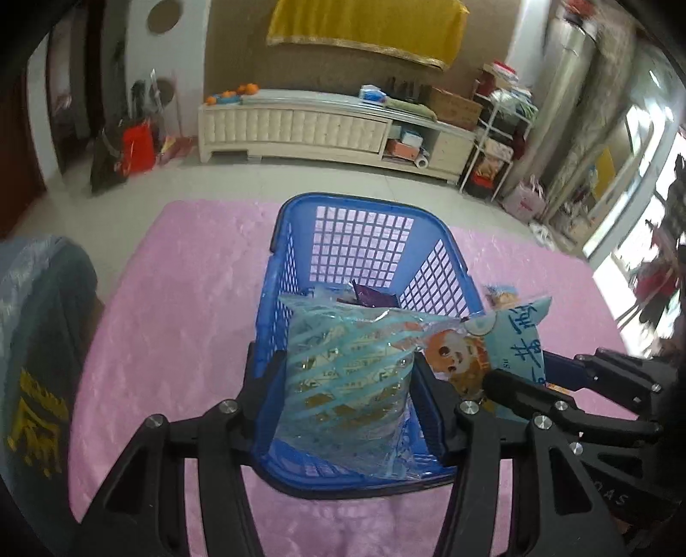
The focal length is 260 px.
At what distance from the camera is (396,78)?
1285 mm

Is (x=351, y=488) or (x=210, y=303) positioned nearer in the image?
(x=351, y=488)

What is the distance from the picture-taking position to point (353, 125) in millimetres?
1272

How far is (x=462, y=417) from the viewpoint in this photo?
68mm

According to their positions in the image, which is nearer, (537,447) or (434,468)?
(537,447)

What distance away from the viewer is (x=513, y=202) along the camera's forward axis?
153.0 cm

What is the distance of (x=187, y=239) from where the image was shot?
0.355 metres

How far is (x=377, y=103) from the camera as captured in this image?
1211 millimetres

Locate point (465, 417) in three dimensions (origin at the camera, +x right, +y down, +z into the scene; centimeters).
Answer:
(3.6, 3.9, 6.7)

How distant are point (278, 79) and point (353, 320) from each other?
182.3cm

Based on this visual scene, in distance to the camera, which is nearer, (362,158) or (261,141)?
(261,141)

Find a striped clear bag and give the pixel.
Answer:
(350, 386)

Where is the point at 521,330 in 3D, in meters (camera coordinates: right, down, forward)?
(0.088, 0.021, 0.111)

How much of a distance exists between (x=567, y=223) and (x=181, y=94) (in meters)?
3.151

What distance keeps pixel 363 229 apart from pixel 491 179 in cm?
171.5

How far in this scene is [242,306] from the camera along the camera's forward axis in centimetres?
30.4

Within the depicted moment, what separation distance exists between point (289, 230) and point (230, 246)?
16.7cm

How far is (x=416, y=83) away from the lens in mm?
1311
